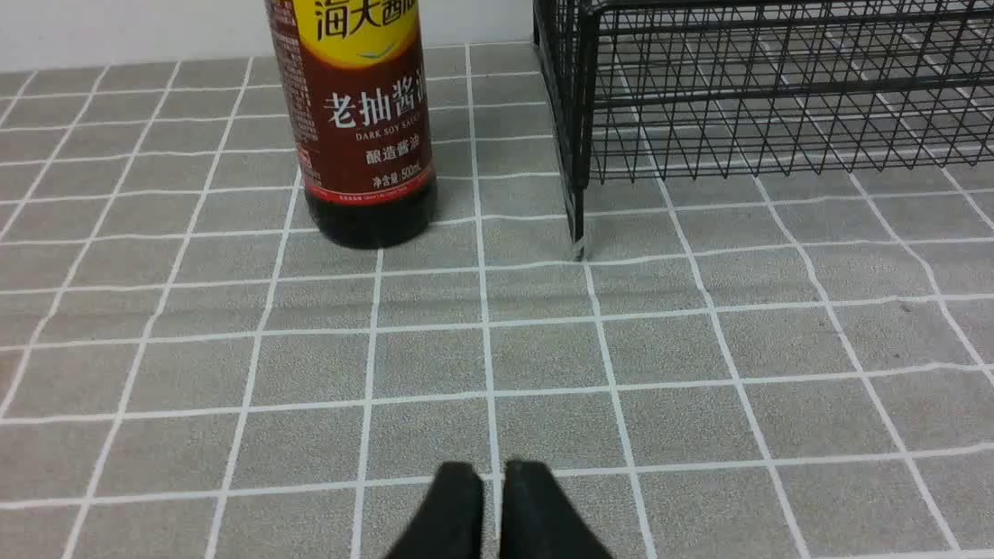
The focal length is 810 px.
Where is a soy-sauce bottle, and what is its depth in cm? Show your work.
Location: (363, 136)
Edges: (289, 119), (428, 105)
Apparent span = sqrt((428 - 289)^2 + (119 - 105)^2) = 140 px
True span: about 6.0 cm
Depth = focal length * true span / apparent span = 810 * 6.0 / 140 = 34.7 cm
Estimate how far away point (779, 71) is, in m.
0.457
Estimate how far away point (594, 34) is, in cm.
29.3
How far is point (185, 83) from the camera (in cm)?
53.7
